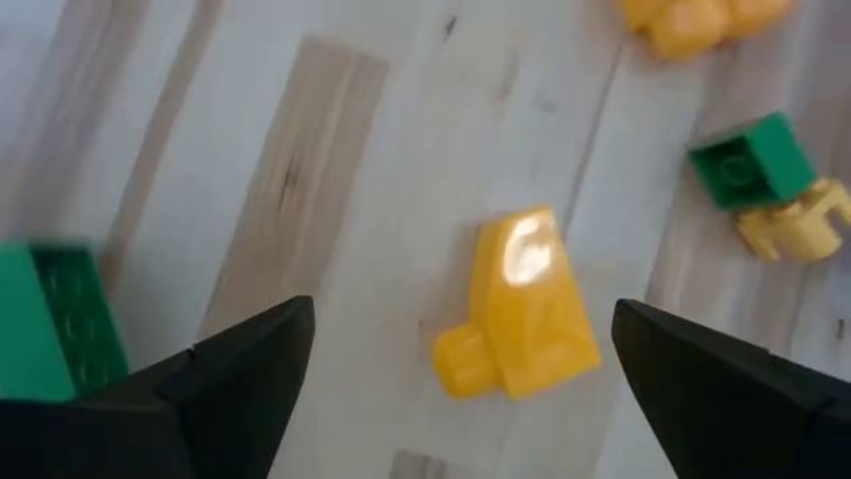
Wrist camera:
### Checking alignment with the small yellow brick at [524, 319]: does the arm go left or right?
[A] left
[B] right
B

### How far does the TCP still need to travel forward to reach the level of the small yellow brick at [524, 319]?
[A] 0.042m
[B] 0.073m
A

